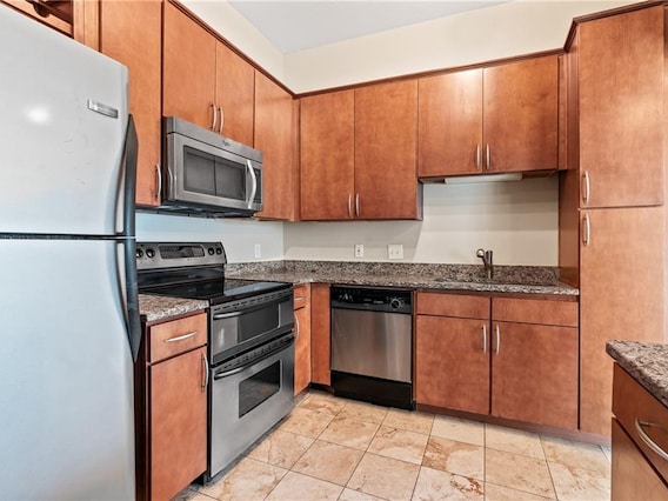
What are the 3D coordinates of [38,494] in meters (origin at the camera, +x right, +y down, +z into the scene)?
(-0.79, 0.66, 0.97)

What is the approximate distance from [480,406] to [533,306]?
709 mm

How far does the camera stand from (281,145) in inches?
109

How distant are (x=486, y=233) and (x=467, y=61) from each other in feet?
4.29

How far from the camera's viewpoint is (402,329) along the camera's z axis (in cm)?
237

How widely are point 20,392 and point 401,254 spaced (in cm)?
245

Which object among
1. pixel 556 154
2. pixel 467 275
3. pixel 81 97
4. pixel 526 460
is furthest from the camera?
pixel 467 275

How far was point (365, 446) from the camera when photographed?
2008 millimetres

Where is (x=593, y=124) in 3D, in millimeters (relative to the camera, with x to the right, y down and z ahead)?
(1411, -688, 1921)

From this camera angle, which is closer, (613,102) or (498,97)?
(613,102)

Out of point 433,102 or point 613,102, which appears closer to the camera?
point 613,102

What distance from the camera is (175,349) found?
1.46 m

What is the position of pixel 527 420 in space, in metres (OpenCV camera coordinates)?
(1.15, 1.01, 2.10)

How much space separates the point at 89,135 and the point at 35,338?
59cm

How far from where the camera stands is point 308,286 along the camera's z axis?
102 inches

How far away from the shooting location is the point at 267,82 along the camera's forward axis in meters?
2.59

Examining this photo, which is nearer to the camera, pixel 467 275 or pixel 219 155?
pixel 219 155

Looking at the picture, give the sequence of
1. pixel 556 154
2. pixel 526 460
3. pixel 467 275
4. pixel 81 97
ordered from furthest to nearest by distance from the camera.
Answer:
pixel 467 275, pixel 556 154, pixel 526 460, pixel 81 97

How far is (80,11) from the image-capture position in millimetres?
1412

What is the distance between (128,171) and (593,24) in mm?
2410

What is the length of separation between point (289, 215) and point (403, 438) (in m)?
1.78

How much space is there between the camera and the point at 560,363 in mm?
2027

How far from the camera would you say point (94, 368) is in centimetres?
110
